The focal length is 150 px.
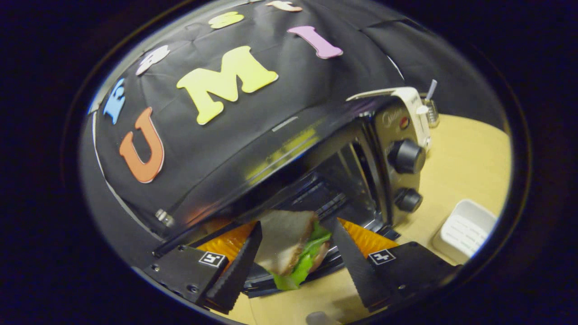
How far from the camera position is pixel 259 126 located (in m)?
0.491

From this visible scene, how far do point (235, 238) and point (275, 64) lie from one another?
61.3cm

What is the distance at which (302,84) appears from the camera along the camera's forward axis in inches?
18.79

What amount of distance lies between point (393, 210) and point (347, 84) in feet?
2.017

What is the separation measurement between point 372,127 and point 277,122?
44.9 cm

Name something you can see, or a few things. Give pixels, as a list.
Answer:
- open oven (316, 181)
- sandwich (291, 246)

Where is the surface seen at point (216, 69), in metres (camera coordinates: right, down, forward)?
(-0.292, -0.429, 0.393)

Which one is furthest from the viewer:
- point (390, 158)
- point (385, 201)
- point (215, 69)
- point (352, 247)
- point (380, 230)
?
point (215, 69)

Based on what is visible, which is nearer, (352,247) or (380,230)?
(352,247)

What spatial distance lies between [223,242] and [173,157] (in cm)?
54.8

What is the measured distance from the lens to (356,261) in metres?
0.068

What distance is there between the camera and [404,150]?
95mm

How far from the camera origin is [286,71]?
45.2 cm

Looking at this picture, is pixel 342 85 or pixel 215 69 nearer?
pixel 215 69

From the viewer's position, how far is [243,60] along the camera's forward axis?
40.5 cm

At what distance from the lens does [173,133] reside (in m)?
0.416

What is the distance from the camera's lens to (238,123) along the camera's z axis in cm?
47.4

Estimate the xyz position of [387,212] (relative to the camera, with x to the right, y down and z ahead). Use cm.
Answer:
(11.7, 6.4, 13.8)
